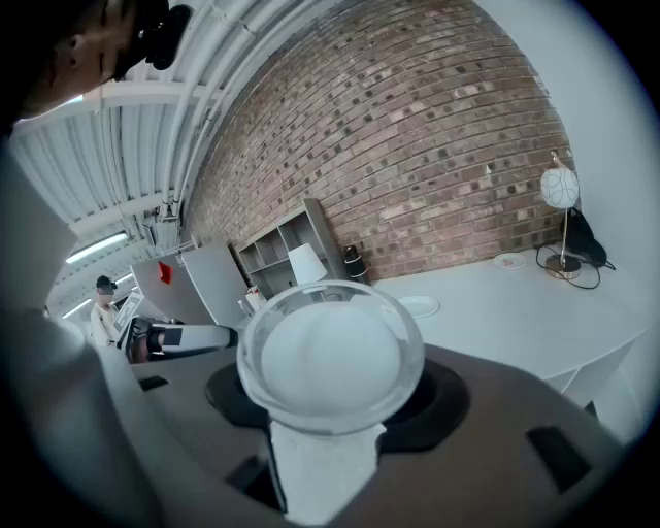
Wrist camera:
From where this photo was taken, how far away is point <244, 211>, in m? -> 1.279 m
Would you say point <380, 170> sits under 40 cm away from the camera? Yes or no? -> no
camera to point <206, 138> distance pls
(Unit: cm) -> 119.1 cm
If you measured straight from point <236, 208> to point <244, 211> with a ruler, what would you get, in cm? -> 14.9 cm
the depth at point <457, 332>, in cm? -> 35.3 cm
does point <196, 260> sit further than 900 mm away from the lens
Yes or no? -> yes
